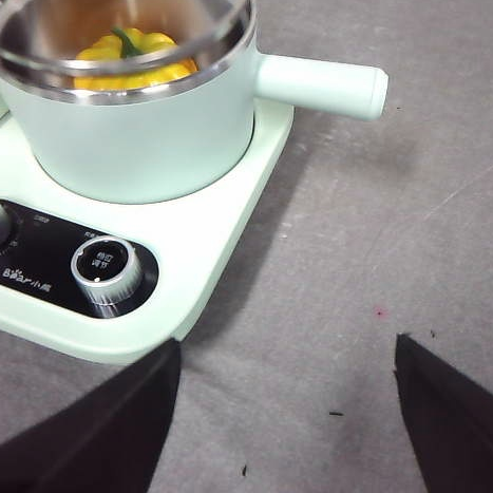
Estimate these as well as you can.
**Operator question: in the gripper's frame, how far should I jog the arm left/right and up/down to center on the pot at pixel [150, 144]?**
Left by 7.6 centimetres and up by 2.5 centimetres

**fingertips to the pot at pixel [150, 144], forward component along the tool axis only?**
About 16.1 centimetres

